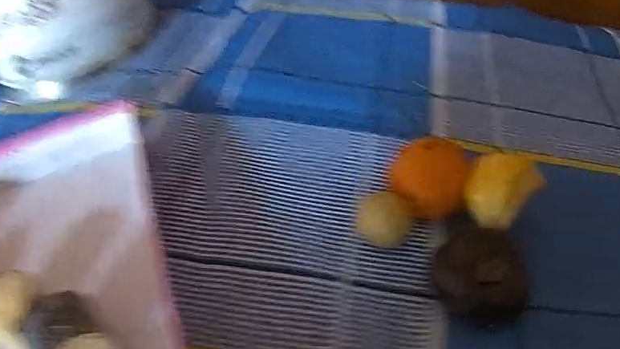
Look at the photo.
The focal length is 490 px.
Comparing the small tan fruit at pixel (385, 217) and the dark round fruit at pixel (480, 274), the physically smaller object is the small tan fruit.
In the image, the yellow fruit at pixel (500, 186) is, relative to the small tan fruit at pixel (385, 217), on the right.
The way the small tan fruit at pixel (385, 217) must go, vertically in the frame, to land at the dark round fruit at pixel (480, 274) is down.
